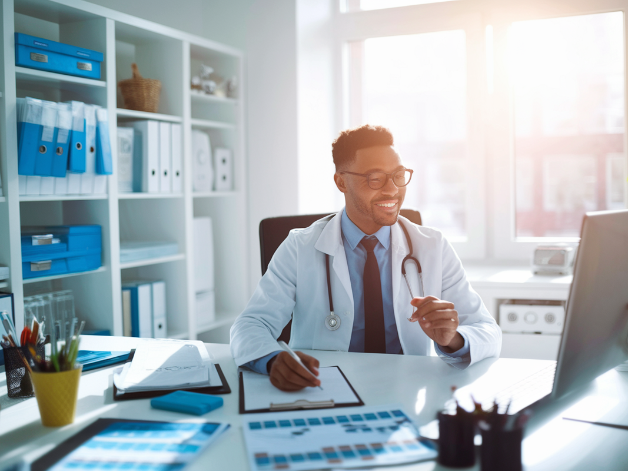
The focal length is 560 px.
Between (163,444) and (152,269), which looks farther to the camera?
(152,269)

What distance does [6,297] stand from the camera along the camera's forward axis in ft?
6.61

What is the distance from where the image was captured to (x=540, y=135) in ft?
9.99

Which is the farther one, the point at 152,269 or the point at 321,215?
the point at 152,269

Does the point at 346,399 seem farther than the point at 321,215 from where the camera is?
No

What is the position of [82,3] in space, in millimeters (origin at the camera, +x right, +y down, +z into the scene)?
(-922, -927, 2262)

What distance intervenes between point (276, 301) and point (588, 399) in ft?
2.84

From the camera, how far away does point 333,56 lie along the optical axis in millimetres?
3387

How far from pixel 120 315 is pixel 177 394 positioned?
1.54 m

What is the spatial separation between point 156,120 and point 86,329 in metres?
1.03

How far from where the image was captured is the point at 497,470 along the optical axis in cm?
76

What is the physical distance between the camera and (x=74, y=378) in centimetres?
102

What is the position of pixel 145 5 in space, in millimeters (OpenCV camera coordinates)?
(-895, -1224, 2993)

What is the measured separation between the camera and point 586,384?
1.02 metres

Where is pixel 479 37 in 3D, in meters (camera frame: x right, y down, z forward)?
(0.92, -1.10, 3.07)

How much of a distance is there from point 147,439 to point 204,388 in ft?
0.83

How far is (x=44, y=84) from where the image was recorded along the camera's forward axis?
236cm

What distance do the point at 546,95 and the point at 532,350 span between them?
1417 millimetres

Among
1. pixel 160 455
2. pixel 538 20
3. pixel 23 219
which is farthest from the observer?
pixel 538 20

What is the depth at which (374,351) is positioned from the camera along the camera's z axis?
5.41 ft

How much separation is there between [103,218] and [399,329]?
1464 millimetres

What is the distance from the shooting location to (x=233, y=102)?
3072 mm

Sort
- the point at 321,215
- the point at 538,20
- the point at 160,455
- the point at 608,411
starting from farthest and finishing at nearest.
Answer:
1. the point at 538,20
2. the point at 321,215
3. the point at 608,411
4. the point at 160,455
